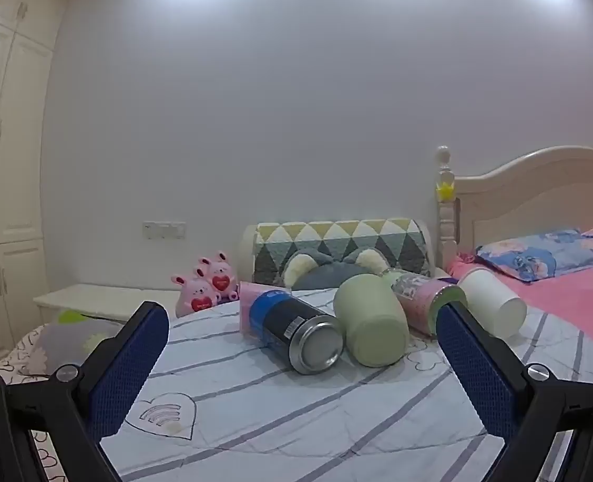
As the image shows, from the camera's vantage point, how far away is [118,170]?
143.7cm

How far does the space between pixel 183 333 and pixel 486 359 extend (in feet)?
1.275

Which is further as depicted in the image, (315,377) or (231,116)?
(231,116)

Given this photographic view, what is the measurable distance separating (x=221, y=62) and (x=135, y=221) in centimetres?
87.3

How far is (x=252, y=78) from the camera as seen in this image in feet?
4.324

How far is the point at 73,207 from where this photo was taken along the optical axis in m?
1.492

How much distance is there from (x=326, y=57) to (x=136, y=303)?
1.378 meters

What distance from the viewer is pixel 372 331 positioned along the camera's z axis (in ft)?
0.973

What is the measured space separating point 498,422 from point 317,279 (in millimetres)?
989

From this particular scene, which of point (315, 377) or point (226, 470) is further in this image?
point (315, 377)

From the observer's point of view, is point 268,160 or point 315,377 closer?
point 315,377

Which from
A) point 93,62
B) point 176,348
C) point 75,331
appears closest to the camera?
point 176,348

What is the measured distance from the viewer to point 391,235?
3.945 feet

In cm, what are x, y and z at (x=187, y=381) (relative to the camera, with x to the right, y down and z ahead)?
(-10.3, 13.5, 27.7)

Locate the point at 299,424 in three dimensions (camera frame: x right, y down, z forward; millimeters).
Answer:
(2, 138, 216)

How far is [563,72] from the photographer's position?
3.735ft

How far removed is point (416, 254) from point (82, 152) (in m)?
1.728

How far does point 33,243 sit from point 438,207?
85.80 inches

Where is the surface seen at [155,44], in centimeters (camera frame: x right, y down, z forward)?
(-74.2, -99.8, 134.6)

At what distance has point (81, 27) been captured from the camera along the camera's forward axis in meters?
1.382

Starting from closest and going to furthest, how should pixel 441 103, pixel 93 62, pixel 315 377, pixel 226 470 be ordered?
pixel 226 470, pixel 315 377, pixel 441 103, pixel 93 62

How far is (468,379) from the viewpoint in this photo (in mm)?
83

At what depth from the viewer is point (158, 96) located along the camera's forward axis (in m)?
1.372
